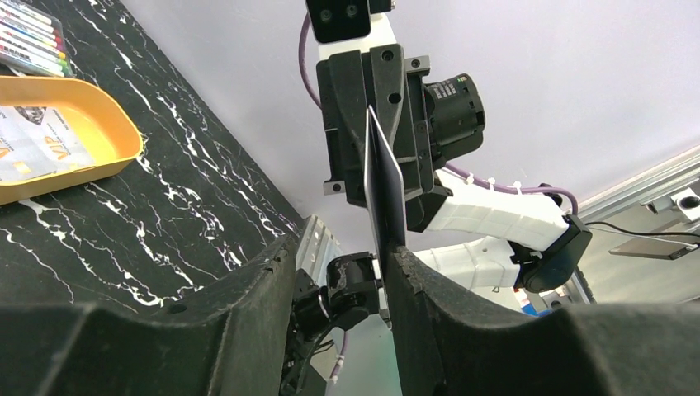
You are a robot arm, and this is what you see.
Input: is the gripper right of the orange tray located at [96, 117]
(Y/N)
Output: Y
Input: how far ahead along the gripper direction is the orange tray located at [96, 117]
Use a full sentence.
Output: The orange tray located at [96, 117] lies ahead of the gripper tips, along the gripper axis, by 0.249 meters.
